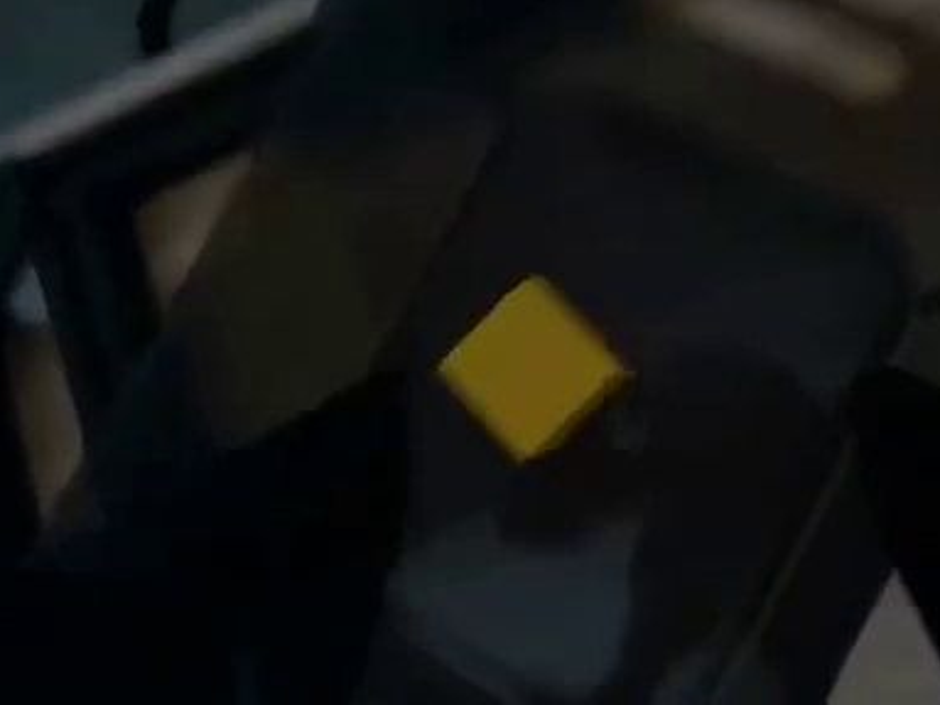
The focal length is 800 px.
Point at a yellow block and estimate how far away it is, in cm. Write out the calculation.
Location: (528, 372)
Edges: (482, 420), (583, 320)
Size in the image = sqrt((583 - 482)^2 + (420 - 320)^2) = 142 px
Actual size: about 3.2 cm
Depth = focal length * actual size / size in the image = 800 * 3.2 / 142 = 18.0 cm
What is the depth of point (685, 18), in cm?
22.4
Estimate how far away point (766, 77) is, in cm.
21.7
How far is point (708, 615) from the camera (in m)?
0.198
